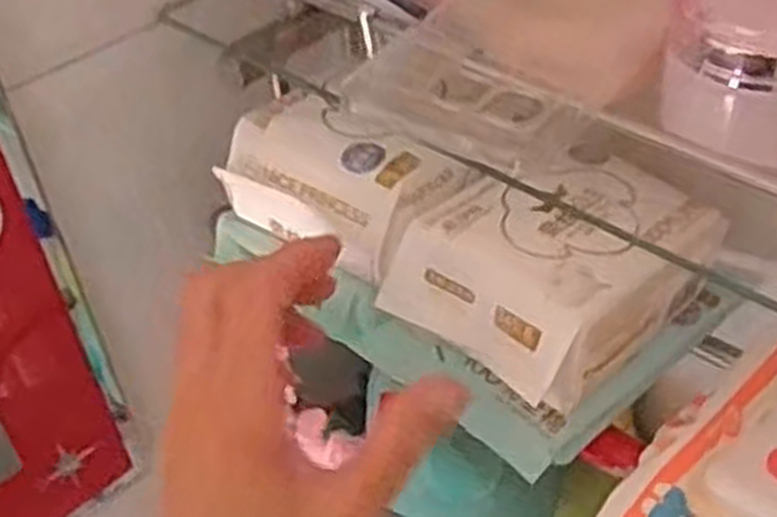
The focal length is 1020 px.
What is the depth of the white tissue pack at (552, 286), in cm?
40.8
